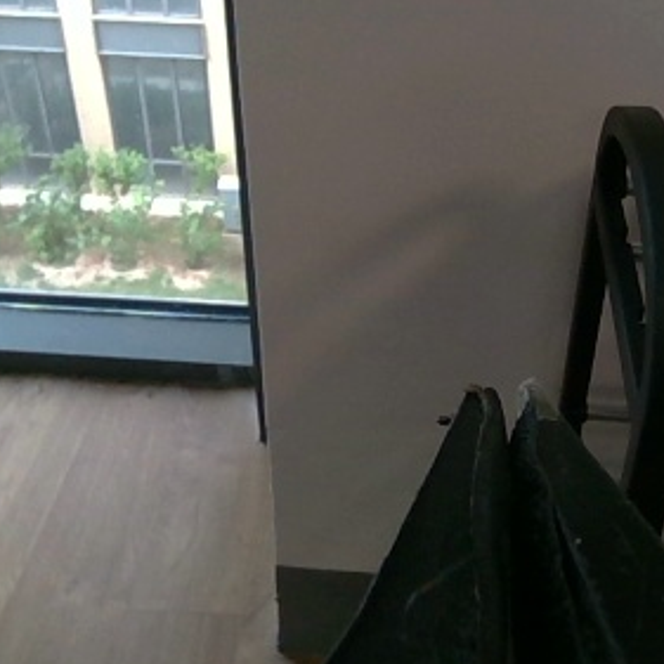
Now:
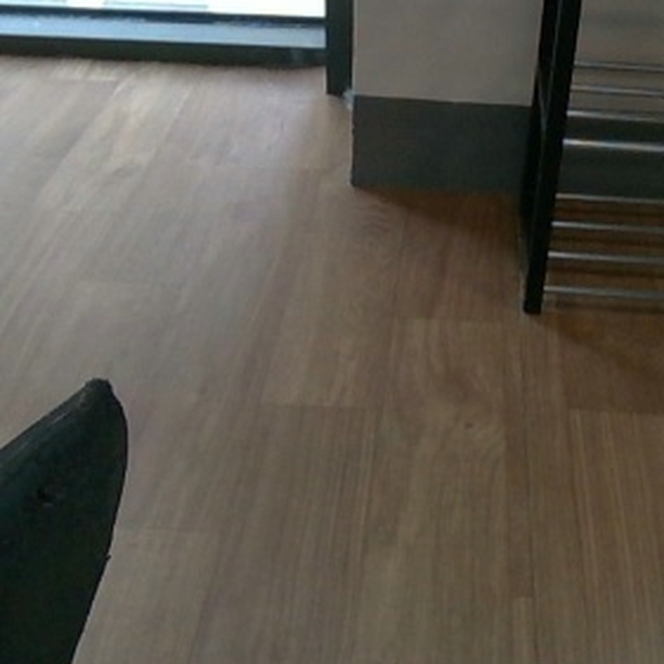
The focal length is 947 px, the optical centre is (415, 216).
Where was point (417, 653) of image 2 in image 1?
out of view
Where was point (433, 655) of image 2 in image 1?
out of view
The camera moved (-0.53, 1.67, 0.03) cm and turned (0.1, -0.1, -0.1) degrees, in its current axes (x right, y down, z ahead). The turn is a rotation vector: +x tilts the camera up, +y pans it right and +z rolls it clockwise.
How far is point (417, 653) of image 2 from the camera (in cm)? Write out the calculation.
In image 1: out of view, so can't triangulate
Depth by eye ~ 61.3 cm
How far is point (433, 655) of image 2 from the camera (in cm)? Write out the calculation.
In image 1: out of view, so can't triangulate
Depth by eye ~ 61.2 cm
